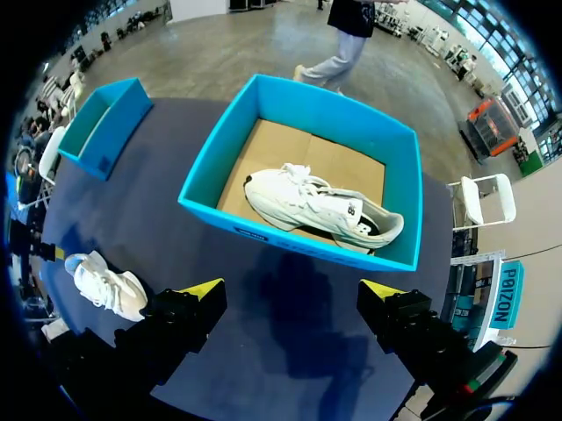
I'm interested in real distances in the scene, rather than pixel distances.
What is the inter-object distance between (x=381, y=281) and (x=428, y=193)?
31.3 cm

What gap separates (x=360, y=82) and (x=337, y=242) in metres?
2.236

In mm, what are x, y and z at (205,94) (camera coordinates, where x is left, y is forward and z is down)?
(849, 1373, -1187)

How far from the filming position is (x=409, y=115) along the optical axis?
1.675m

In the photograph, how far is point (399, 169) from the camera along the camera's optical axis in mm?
361

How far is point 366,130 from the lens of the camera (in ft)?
1.185

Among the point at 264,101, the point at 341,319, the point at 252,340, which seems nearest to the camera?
the point at 252,340

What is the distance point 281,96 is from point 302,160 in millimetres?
156

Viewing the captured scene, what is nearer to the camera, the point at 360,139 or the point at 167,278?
the point at 167,278

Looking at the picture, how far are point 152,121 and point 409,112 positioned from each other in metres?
2.491

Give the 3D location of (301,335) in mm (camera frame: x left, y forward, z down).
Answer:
(-18, 319, 244)

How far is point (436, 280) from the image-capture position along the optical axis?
38.5 centimetres

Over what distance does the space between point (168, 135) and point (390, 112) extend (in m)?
2.093

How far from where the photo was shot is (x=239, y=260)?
1.125ft

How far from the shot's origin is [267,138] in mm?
410

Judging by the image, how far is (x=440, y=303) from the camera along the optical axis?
1.211 ft

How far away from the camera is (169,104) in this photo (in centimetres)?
41.7

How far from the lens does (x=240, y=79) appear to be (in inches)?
57.63

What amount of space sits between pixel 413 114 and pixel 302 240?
2466 mm

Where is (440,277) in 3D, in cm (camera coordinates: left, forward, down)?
(-42.9, 38.8, 18.0)

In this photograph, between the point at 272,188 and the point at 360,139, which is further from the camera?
the point at 360,139

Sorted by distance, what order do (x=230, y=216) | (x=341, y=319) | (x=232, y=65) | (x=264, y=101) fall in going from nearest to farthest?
(x=230, y=216), (x=341, y=319), (x=264, y=101), (x=232, y=65)
